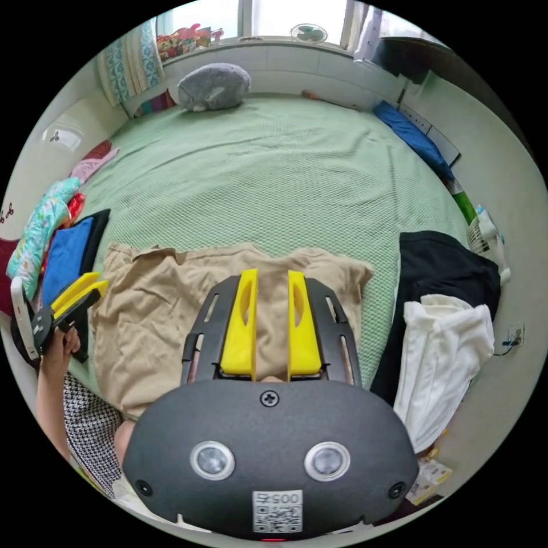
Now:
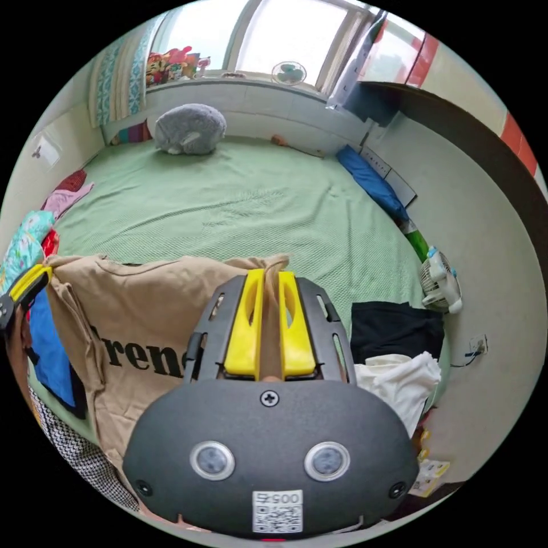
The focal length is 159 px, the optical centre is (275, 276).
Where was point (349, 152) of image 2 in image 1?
[386, 107]
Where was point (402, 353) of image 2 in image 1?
[461, 297]
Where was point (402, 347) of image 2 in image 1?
[460, 291]
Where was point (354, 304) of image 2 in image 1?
[403, 234]
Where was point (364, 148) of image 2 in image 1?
[402, 105]
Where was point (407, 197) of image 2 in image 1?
[451, 155]
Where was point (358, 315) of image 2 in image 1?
[408, 245]
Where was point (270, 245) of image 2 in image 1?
[301, 168]
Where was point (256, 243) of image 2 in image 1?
[285, 166]
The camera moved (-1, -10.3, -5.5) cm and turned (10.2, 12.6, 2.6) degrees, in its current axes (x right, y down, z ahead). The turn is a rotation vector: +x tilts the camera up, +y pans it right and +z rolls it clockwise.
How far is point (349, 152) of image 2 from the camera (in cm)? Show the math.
Match in image 1: (386, 107)
Lens distortion: too large to triangulate
Estimated depth ~ 87.6 cm
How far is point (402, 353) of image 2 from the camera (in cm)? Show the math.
Match in image 1: (461, 297)
Lens distortion: too large to triangulate
Estimated depth ~ 23.1 cm
